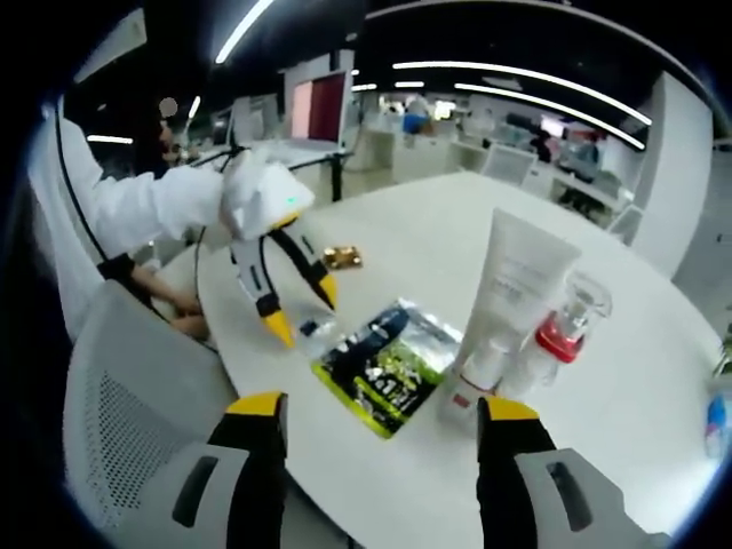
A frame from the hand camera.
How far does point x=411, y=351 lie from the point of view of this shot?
0.271 m.
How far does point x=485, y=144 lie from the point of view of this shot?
2.166 m.
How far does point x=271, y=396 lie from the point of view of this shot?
0.096 m.
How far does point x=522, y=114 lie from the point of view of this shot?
2.961 m.
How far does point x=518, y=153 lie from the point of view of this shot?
1.392 m.
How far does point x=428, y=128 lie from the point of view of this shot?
2.499 m.
